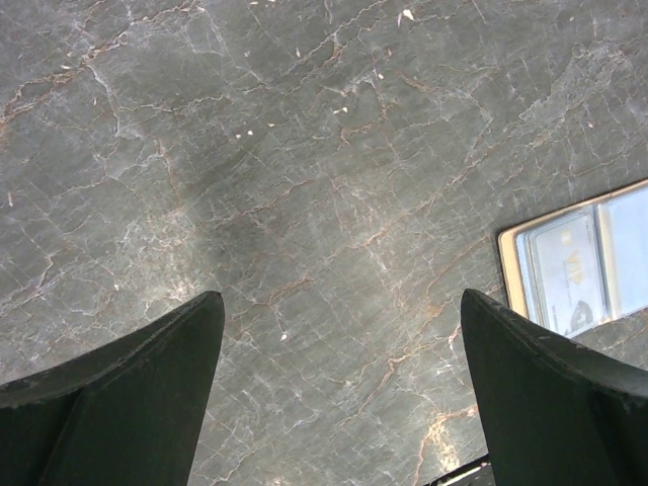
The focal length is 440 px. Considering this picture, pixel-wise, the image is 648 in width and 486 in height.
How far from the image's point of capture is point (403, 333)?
31.0 cm

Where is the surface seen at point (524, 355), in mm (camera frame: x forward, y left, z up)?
(92, -43, -24)

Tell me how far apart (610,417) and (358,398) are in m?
0.264

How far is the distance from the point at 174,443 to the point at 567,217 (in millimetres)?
307

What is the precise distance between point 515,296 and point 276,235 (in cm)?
18.1

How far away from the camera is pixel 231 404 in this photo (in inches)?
11.56

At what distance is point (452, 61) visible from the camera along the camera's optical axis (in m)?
0.284

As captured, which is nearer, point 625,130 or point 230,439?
point 230,439

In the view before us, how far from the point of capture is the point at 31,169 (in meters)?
0.248

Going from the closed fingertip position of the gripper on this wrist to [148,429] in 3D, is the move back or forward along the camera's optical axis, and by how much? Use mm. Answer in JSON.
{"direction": "back", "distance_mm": 56}

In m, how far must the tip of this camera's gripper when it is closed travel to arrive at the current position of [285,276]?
0.141

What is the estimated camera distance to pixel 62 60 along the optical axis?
9.52 inches

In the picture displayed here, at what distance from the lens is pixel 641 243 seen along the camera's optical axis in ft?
1.089

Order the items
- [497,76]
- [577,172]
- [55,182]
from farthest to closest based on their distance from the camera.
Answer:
[577,172]
[497,76]
[55,182]

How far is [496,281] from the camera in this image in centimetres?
31.9

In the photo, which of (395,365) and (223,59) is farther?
(395,365)

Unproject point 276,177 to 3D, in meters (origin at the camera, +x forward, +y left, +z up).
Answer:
(0.275, 0.029, 0.041)

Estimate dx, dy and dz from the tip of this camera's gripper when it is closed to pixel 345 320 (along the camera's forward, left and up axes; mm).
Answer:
(151, -9, -34)

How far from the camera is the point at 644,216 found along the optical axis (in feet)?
1.079

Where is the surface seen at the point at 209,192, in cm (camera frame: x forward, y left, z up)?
(26.8, 6.9, 3.0)

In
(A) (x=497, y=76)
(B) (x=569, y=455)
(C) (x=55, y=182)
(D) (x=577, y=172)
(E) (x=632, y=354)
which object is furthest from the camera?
(E) (x=632, y=354)

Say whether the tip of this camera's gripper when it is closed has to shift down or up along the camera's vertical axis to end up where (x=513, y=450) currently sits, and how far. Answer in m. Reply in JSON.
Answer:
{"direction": "down", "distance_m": 0.029}

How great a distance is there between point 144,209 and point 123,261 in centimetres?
3.4

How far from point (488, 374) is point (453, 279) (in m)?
0.201

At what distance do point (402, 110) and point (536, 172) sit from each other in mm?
112

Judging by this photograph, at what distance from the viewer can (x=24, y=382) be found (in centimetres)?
8.0

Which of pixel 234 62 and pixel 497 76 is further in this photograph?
pixel 497 76
